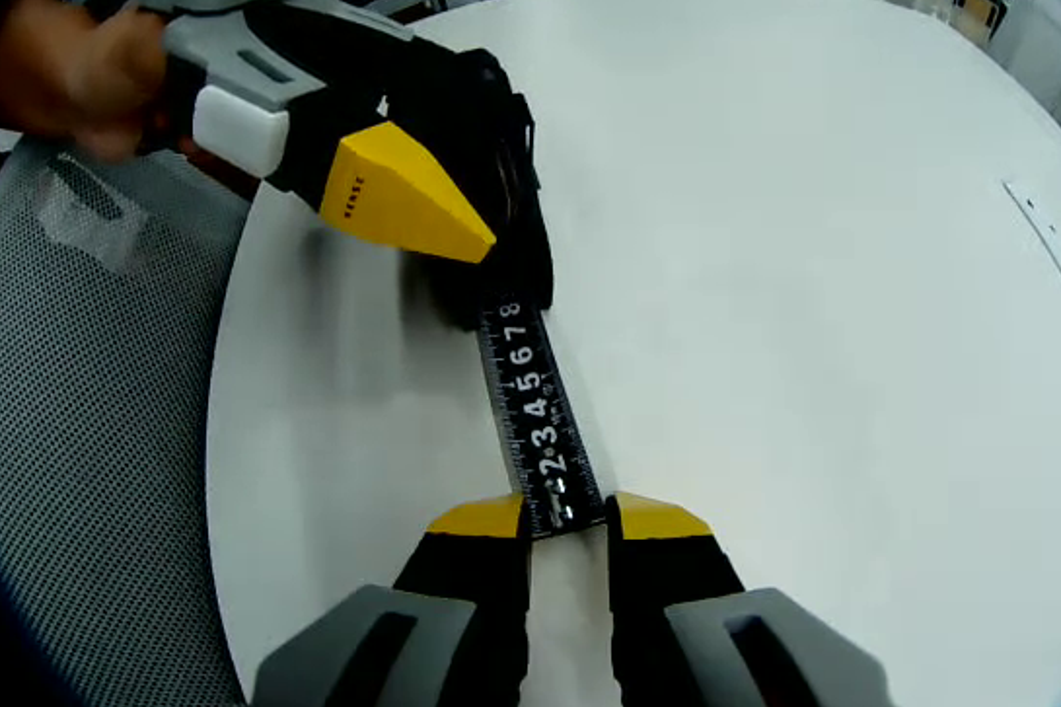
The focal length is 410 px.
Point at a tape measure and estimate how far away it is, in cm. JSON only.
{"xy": [540, 437], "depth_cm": 12.4}
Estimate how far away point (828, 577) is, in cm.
9.8
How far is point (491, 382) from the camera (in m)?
0.14
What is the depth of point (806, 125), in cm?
21.6
